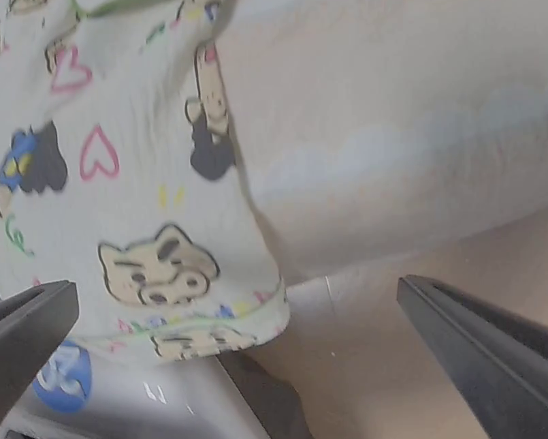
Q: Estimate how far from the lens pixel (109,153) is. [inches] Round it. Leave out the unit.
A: 5
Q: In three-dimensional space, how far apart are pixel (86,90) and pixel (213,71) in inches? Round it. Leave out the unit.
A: 2
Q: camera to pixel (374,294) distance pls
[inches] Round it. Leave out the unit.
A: 21
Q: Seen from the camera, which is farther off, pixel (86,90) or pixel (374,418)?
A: pixel (374,418)
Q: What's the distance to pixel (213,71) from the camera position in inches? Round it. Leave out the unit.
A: 5
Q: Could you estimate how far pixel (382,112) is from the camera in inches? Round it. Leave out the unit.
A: 5
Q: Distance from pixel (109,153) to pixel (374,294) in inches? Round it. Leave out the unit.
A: 19
